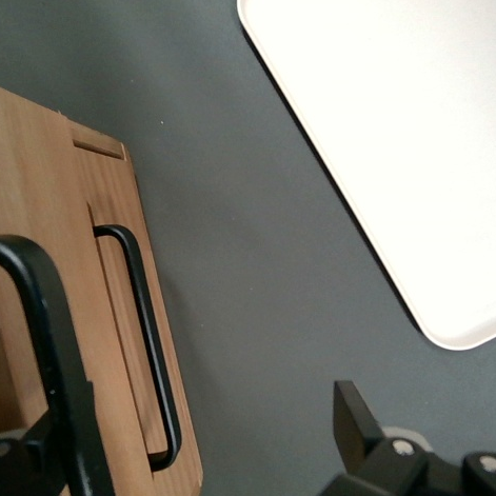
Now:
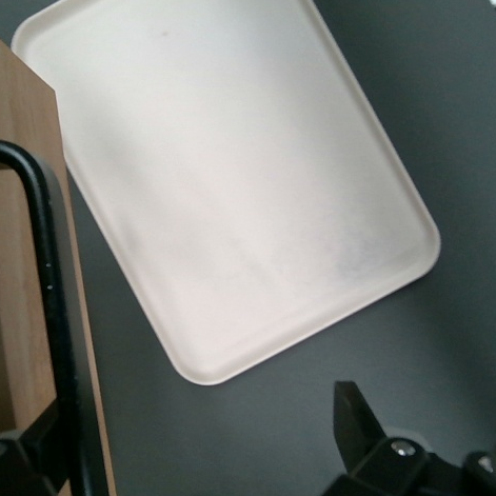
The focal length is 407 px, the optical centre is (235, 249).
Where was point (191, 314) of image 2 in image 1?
[439, 279]
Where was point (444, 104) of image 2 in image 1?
out of view
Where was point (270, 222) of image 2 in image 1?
out of view
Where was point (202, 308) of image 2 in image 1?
[451, 272]
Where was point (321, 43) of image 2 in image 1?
out of view
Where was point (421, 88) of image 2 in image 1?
out of view
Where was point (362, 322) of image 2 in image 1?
out of view
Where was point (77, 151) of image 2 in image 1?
[313, 116]
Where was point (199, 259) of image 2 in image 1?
[448, 222]
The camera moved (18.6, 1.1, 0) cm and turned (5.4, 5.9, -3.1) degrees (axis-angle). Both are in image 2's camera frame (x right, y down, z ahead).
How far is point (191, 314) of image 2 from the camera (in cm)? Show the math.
In image 1: (439, 279)
Lens distortion: small
Without the rotation = (439, 279) rotated by (-5.4, -5.9, 3.1) degrees = (388, 325)
Shift in x = 388 - 191 = 197 px
Pixels from centre = 388 - 235 = 153 px
Depth = (focal length × move right - pixels from centre × move ahead) / shift = (407 × 18.6 - 153 × 0) / 197 = (7570.2 - 0) / 197 = 7570.2 / 197 = 38.4 cm
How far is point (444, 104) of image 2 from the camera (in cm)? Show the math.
In image 1: out of view, so can't triangulate
Depth ≈ 37.0 cm
